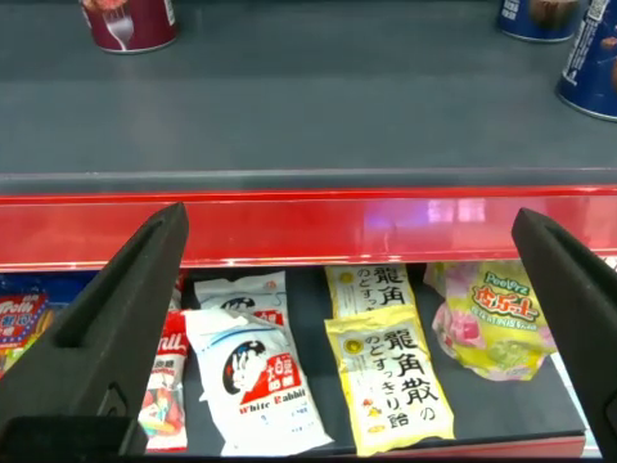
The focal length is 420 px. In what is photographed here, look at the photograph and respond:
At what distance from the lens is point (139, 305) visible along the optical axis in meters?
0.094

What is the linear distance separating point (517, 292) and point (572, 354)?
364 mm

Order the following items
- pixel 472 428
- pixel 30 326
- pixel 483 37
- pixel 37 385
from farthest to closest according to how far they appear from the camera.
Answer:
pixel 30 326 > pixel 472 428 > pixel 483 37 > pixel 37 385

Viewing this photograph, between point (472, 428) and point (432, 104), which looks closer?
point (432, 104)

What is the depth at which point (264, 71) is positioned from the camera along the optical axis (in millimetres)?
270

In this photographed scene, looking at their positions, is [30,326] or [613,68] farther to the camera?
[30,326]

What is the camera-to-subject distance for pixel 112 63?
28.3 centimetres

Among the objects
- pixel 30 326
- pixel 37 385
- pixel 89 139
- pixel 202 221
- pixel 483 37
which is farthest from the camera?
pixel 30 326

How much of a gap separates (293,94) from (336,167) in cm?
7.2

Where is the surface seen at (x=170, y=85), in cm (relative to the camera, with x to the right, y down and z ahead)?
(-8.3, -8.8, 25.9)

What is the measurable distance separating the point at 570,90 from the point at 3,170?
0.986 feet

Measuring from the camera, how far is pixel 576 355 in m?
0.096

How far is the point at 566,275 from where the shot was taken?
100mm

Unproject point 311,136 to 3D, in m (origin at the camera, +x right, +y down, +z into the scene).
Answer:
(0.002, -0.048, 0.218)

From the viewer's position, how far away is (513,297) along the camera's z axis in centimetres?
43.0

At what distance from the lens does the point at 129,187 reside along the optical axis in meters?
0.195

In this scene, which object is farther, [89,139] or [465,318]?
[465,318]

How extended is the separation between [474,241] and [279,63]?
168mm

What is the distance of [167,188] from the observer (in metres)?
0.196

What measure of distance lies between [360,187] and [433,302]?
41.6cm

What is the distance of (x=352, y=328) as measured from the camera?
1.730 feet

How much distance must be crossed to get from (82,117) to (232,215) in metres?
0.111

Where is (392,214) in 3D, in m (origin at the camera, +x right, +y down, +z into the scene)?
(0.039, -0.008, 0.195)
